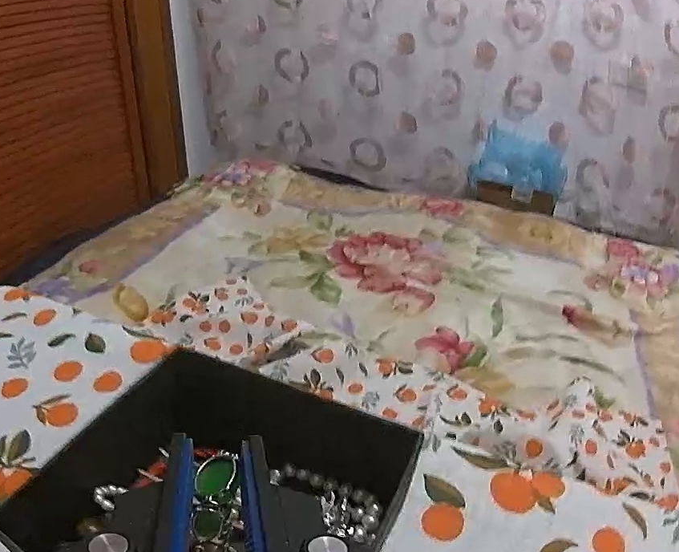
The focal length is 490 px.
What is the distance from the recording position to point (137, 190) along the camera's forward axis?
128.5cm

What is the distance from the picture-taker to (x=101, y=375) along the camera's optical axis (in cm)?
28.9

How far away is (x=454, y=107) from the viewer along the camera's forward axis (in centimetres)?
187.3

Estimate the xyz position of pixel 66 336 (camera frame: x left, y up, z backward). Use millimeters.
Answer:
(199, -42, -321)

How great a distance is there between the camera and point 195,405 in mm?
237

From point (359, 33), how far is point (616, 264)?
4.307 feet

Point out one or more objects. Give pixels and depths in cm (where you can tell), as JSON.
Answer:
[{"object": "box", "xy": [300, 411], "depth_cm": 21.5}, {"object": "green-stone pendant necklace", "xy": [216, 480]}]

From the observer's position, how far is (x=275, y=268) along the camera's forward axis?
1007mm

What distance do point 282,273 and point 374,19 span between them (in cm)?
133.3

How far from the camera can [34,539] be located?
0.156 metres

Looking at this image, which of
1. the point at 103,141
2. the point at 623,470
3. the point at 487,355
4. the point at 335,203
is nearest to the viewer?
the point at 623,470

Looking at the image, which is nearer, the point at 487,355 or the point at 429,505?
the point at 429,505

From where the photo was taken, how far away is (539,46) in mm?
1647

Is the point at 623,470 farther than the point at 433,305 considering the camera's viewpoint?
No

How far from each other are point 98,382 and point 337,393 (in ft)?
1.426

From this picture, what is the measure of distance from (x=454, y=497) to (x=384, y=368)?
486mm

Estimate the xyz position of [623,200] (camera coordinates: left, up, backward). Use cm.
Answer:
(-116.1, 32.4, -173.9)

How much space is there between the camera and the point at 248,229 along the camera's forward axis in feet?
3.810
